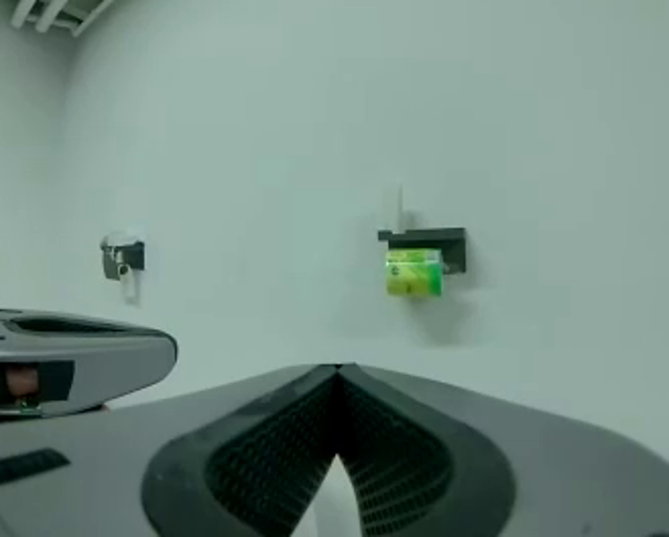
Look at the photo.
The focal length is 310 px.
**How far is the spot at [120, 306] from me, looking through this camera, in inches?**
46.7 inches

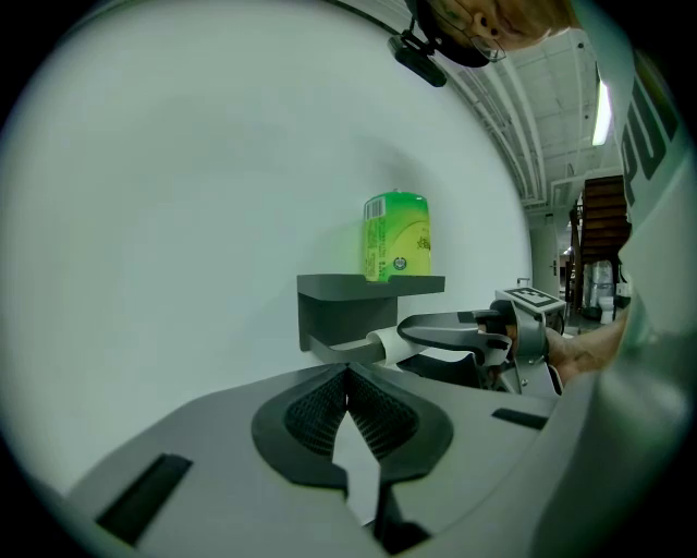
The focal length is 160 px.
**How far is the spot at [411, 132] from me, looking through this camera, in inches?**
12.4 inches

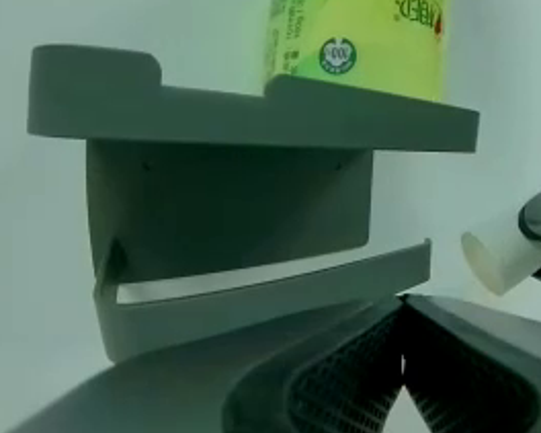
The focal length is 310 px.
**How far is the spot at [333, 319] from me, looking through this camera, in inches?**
3.7 inches

